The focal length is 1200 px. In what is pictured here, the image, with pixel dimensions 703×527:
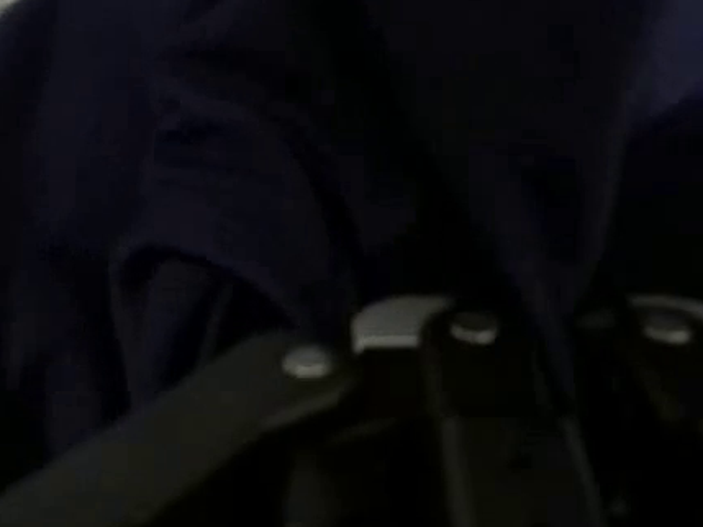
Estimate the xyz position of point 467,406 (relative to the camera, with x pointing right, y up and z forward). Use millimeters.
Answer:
(11, -13, 115)

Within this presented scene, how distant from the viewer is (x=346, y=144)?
14.8 cm

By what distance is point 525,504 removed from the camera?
3.81 inches

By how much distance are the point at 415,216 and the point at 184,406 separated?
41 mm

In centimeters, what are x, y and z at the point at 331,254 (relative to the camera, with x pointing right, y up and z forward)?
(-0.3, 0.1, 14.8)

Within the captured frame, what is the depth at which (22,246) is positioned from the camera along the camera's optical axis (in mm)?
170

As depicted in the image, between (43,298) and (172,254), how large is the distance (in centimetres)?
2.6

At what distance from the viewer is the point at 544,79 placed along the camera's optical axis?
139 mm

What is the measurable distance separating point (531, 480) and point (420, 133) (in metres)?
0.055

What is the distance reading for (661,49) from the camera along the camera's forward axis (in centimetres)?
14.2

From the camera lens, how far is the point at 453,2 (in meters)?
0.144

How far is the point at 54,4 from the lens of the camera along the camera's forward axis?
0.175 metres

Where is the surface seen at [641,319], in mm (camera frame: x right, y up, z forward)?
(32, -6, 138)

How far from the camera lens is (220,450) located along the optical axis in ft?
0.361

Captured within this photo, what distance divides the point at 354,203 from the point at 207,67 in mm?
27

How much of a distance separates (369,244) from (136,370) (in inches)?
1.38

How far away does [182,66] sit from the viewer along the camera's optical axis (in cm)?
15.5
